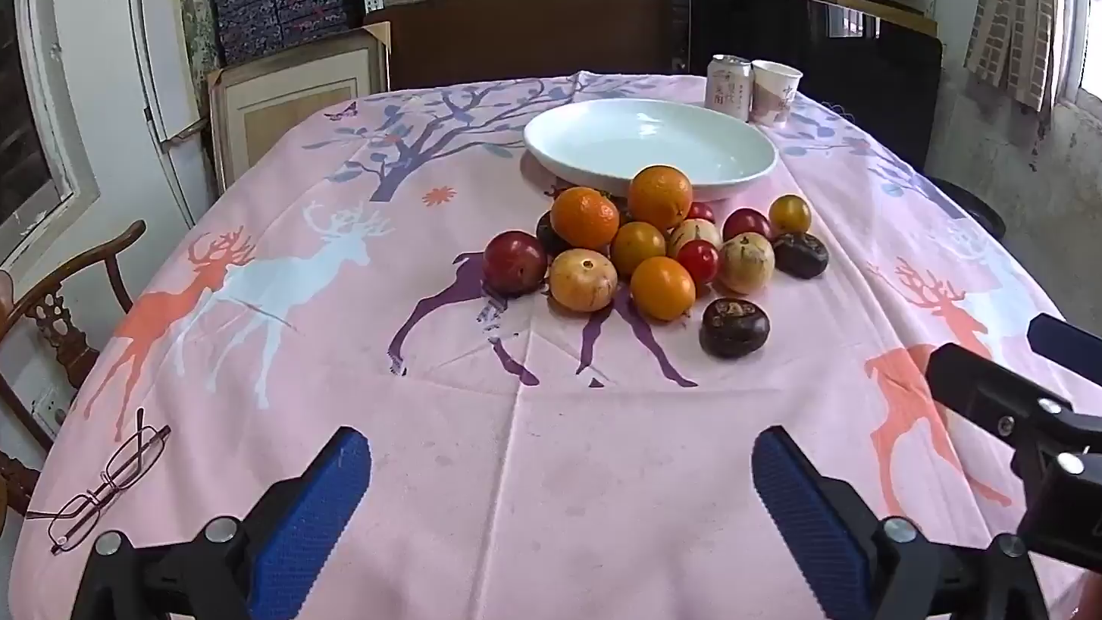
**Which side of the paper cup needs a block so the red round fruit @ (514,259) can't slide sideways into it, right or left, from the camera's view?**
Left

**In a left-right mirrored copy of this photo, which side shows the paper cup, left or right?**
Left

